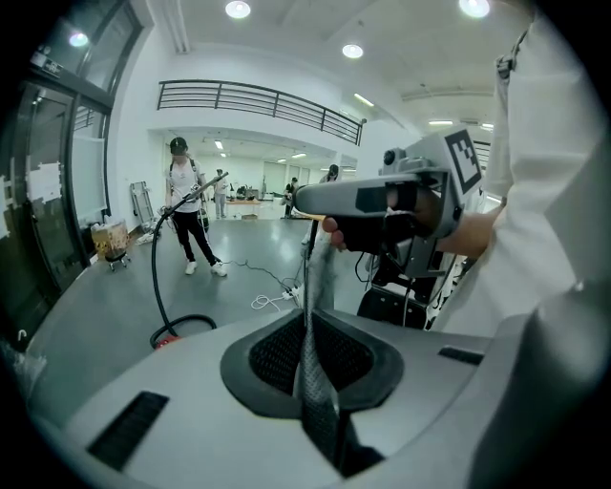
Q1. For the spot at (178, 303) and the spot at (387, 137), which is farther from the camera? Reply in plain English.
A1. It would be the spot at (387, 137).

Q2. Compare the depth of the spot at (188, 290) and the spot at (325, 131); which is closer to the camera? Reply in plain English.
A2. It looks like the spot at (188, 290) is nearer.

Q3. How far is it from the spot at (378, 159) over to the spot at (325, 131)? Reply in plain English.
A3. Estimated: 195 centimeters.

